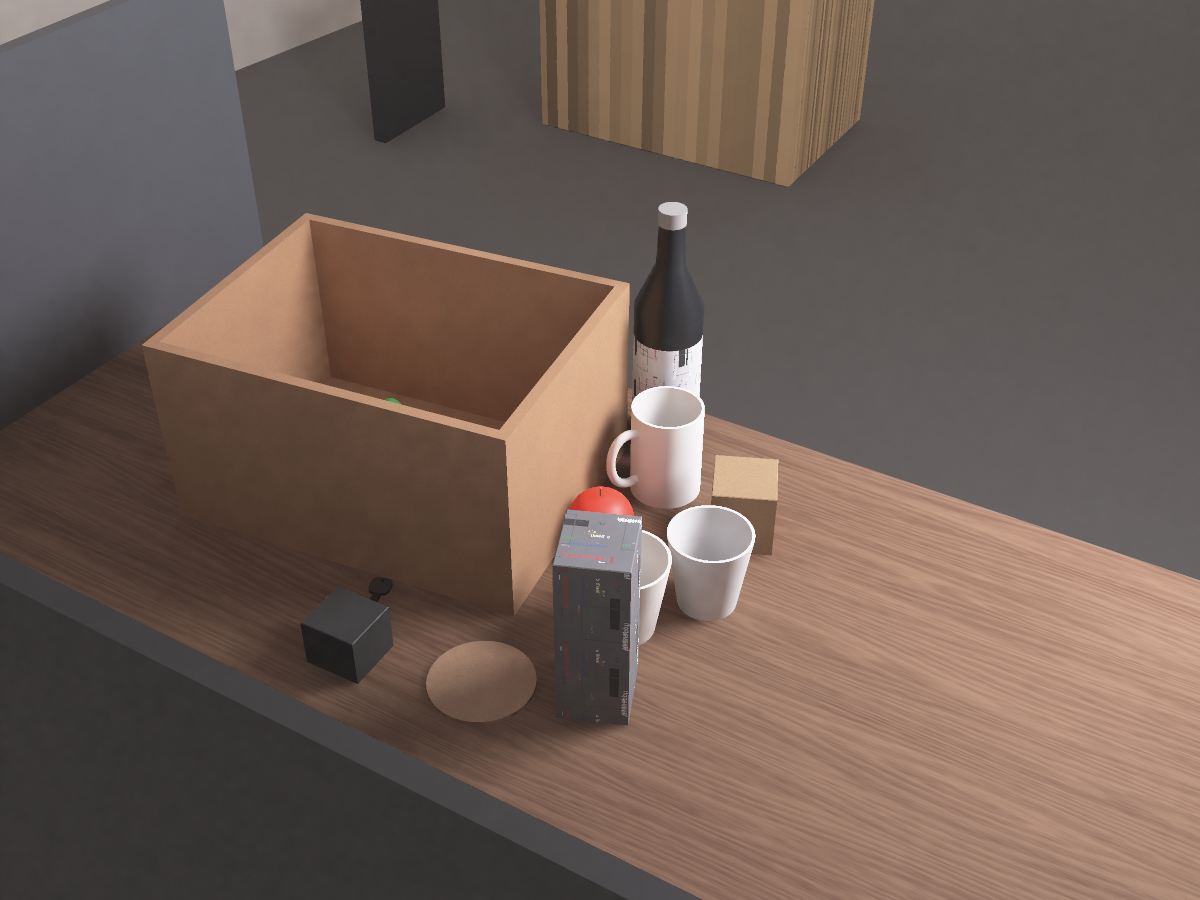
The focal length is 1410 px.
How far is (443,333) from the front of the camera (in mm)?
1617

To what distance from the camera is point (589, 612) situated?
3.968ft

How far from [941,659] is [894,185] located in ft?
8.885

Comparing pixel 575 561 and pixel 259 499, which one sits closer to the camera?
pixel 575 561

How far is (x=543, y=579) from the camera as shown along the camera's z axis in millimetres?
1446

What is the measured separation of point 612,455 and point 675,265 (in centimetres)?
21.1

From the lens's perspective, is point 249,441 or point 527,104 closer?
point 249,441

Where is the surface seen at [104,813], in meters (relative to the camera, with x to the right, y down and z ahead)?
(-0.373, 0.274, 1.059)

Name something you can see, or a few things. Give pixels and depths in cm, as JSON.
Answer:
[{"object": "mug", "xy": [662, 449], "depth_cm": 148.8}]

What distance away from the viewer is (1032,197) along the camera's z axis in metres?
3.802

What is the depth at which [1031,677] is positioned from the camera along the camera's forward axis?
4.393 feet

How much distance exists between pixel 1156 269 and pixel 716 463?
2.427 meters

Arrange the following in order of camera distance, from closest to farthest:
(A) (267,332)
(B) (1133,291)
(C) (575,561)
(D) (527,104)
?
(C) (575,561)
(A) (267,332)
(B) (1133,291)
(D) (527,104)

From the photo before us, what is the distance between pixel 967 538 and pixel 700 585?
32.7 centimetres

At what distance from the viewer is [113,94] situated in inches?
64.43

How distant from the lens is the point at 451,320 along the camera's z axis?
1.601 meters

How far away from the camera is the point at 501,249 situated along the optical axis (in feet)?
11.713

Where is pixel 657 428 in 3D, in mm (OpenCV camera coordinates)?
(60, -23, 1473)
